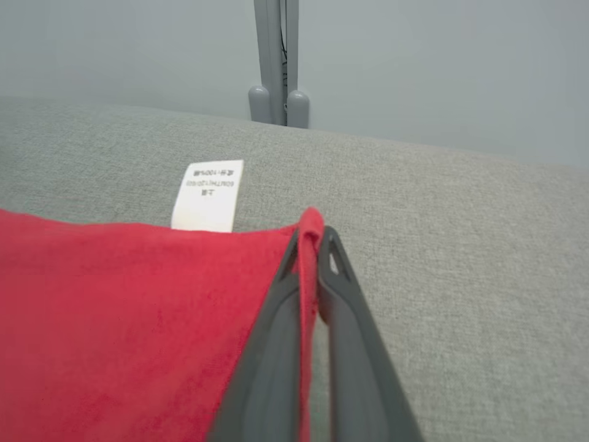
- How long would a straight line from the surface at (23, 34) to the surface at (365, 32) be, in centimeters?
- around 60.2 cm
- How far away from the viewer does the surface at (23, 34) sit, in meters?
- around 0.533 m
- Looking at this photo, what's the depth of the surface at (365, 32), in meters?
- around 0.411 m
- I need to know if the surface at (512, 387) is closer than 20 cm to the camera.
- yes
